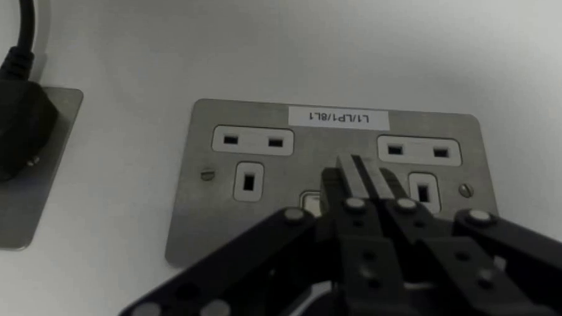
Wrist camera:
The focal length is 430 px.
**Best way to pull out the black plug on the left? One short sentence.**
Grip the plug body firmly and pull it straight out of the wall, never by the cable.

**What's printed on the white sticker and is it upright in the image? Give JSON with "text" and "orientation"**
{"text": "L1/LP1/8L1", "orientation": "upside down"}

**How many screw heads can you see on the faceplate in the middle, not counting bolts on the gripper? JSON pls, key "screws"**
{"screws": 2}

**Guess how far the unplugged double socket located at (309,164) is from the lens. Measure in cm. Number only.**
20.6

